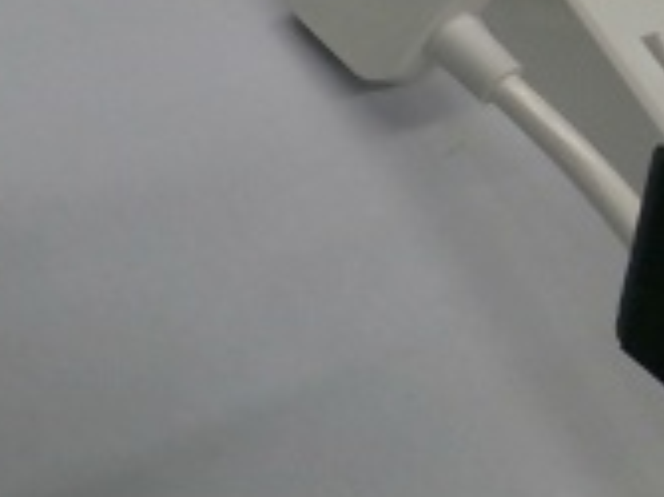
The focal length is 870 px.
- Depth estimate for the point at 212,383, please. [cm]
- roughly 15.8 cm
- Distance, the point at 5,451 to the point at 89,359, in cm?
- roughly 2.1 cm
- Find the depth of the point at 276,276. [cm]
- roughly 17.2 cm
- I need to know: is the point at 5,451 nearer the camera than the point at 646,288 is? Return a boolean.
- false
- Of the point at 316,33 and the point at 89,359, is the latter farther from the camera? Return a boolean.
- false
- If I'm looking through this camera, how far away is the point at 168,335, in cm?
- roughly 15.9 cm
